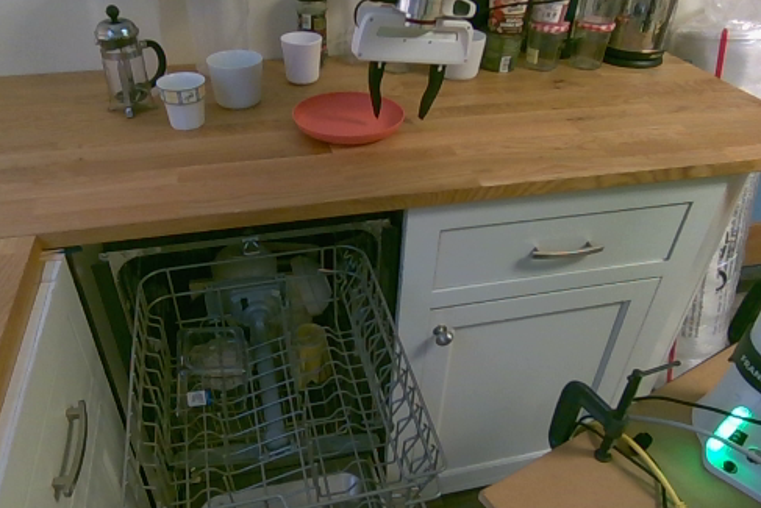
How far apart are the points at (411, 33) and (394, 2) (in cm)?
5.5
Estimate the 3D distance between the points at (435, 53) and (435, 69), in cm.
3.0
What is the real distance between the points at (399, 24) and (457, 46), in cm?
11.0
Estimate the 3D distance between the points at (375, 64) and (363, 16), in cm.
7.9
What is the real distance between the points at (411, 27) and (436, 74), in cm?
9.5
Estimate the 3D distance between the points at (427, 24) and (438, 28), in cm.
3.2
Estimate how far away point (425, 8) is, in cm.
93.7
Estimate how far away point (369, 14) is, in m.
0.949
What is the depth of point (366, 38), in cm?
96.7
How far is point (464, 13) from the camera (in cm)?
96.6
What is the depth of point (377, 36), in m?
0.970
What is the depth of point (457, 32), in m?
0.998
